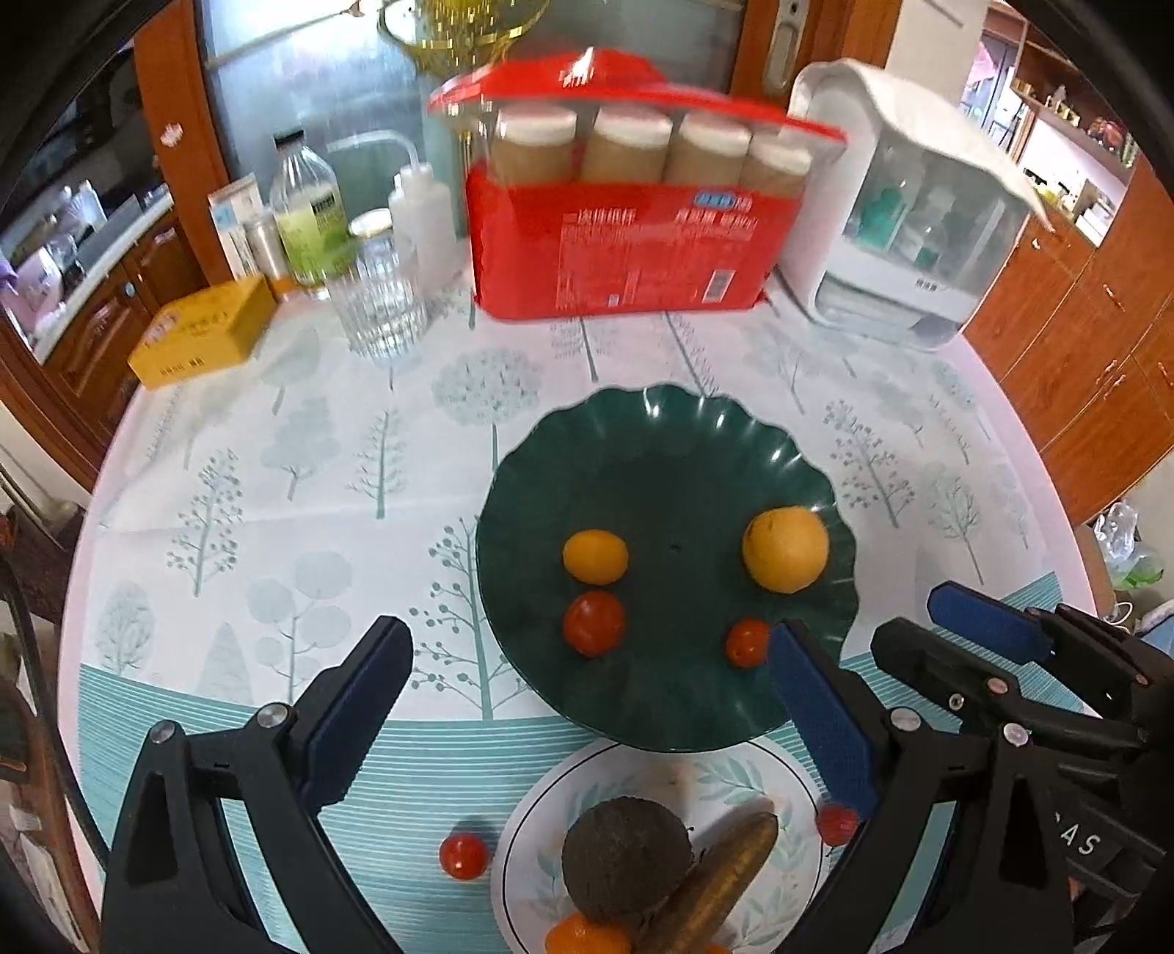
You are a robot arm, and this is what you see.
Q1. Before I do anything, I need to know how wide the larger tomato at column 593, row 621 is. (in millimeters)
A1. roughly 35 mm

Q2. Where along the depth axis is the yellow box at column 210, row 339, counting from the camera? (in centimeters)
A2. roughly 31.3 cm

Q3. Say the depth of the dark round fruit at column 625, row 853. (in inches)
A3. roughly 6.0 in

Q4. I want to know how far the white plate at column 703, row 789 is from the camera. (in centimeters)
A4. roughly 21.2 cm

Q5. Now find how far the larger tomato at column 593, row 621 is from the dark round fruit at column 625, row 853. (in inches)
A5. roughly 4.7 in

